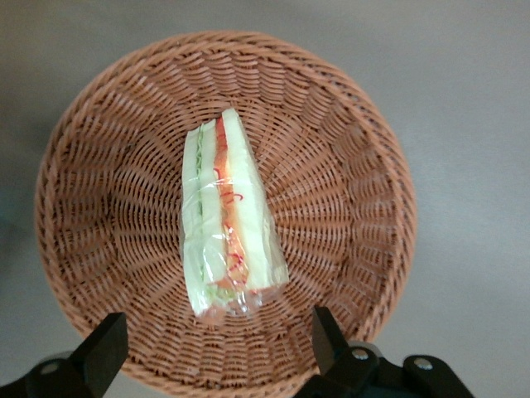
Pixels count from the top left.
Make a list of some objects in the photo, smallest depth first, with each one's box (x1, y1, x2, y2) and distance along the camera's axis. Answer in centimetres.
1. wrapped sandwich: [181, 109, 288, 319], 17.8 cm
2. brown wicker basket: [36, 32, 416, 397], 28.1 cm

